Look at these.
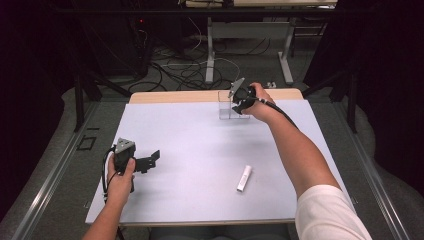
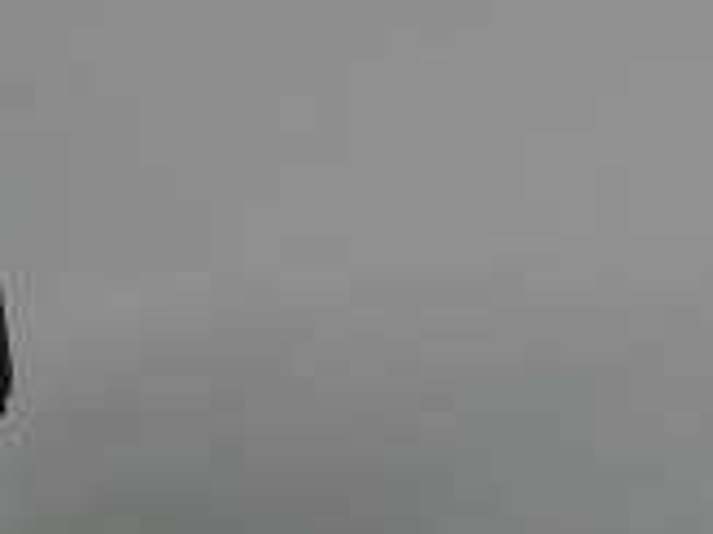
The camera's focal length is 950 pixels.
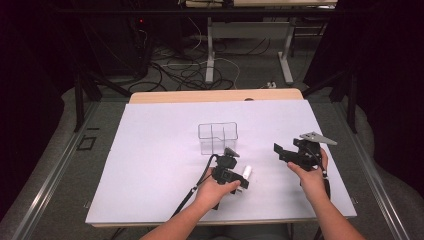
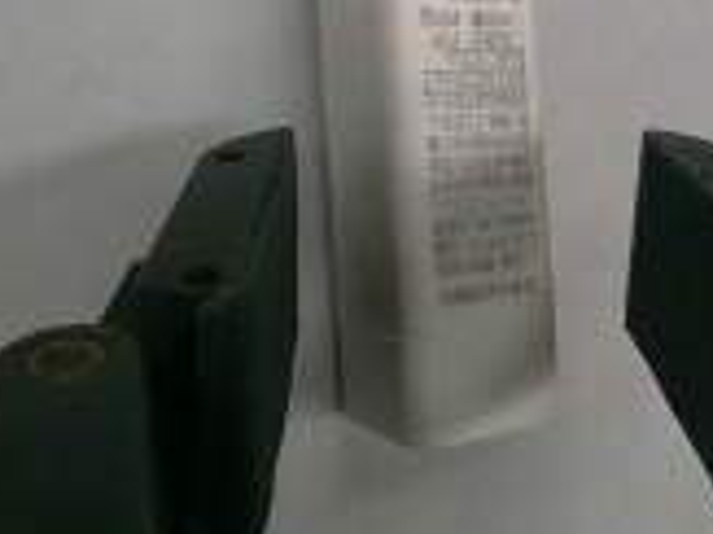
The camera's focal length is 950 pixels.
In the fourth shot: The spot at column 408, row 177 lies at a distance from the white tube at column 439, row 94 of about 1.0 cm.
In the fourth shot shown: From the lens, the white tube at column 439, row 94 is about 10.5 cm away.
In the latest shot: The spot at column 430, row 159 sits 10.4 cm from the camera.
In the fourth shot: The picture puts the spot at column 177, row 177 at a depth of 11.0 cm.
